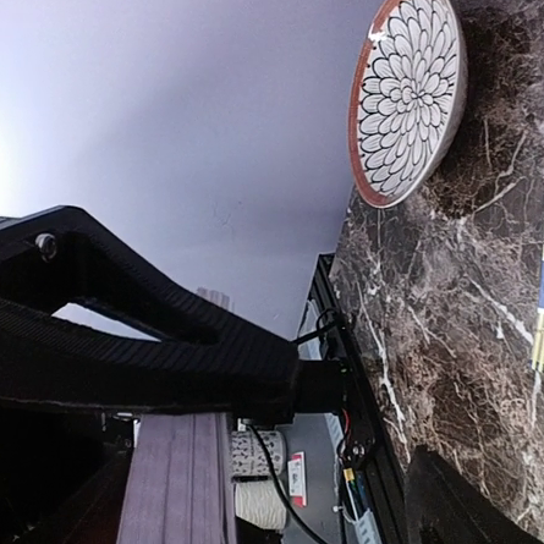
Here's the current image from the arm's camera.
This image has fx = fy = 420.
Up or down, going by the wrist camera, to point the end effector at the petal-patterned plate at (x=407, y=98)? Reply in plain English.
=> To face the petal-patterned plate head-on, the arm should shift in its camera frame up.
How far must I push the gripper forward so the fingertips line up with the petal-patterned plate? Use mm. Reply in plain English.
=> The along-axis distance from the fingertips to the petal-patterned plate works out to 324 mm.
From the wrist camera, does the petal-patterned plate show up left or right of the gripper? Reply in plain English.
=> To reach the petal-patterned plate, the hand has to go right.
